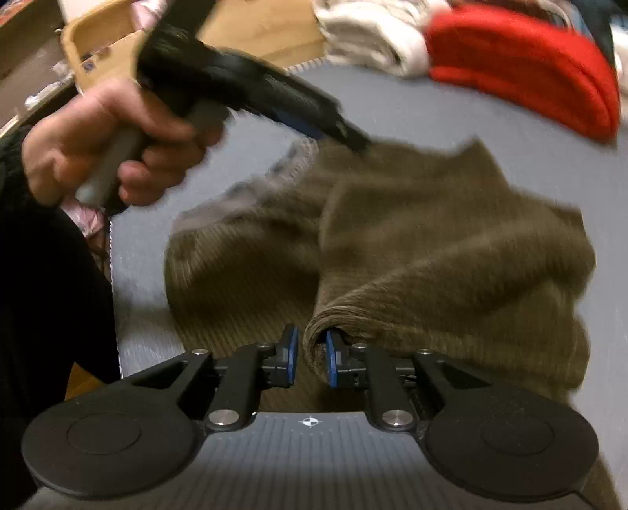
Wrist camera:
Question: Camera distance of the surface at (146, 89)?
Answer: 14.5 centimeters

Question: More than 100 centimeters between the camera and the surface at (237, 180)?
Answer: no

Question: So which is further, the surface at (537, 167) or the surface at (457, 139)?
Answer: the surface at (457, 139)

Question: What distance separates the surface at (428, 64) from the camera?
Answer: 68.1 centimeters

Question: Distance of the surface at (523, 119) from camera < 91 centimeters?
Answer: yes

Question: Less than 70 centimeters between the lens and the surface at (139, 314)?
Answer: yes

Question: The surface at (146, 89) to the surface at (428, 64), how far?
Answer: 85.0 centimeters

